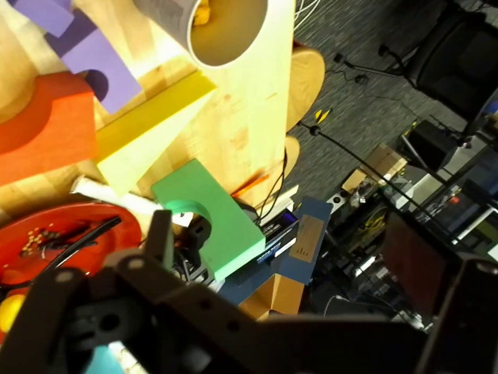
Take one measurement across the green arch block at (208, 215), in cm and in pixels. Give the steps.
Physical size ≈ 15.9 cm
Opposite edges: (175, 170), (244, 264)
Size in the image = √((244 - 175)² + (264 - 170)²) = 117 px
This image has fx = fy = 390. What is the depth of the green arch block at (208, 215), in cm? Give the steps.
Distance = focal length × physical size / size in the image = 390 × 15.9 / 117 = 53.0 cm
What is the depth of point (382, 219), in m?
4.630
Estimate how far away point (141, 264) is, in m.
0.113
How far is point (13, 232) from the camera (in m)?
0.406
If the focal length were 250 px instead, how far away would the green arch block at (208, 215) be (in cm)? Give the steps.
Distance = focal length × physical size / size in the image = 250 × 15.9 / 117 = 34.0 cm
